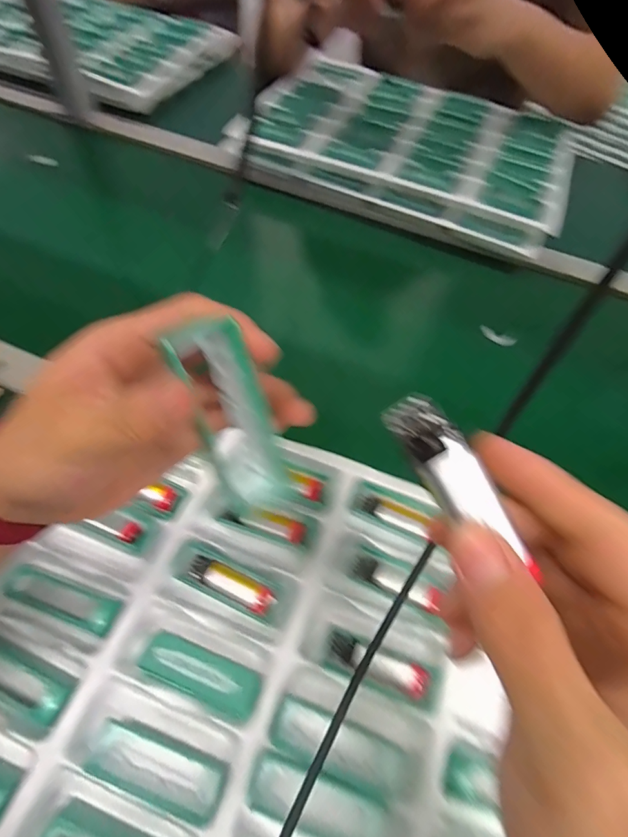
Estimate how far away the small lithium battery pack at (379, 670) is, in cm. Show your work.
Edges: (330, 638), (429, 689)
Physical size: about 7.6 cm
Apparent size = sqrt((429 - 330)^2 + (689 - 638)^2) = 111 px
Focal length: about 430 px
Distance from the camera = focal length * physical size / apparent size = 430 * 7.6 / 111 = 29.4 cm
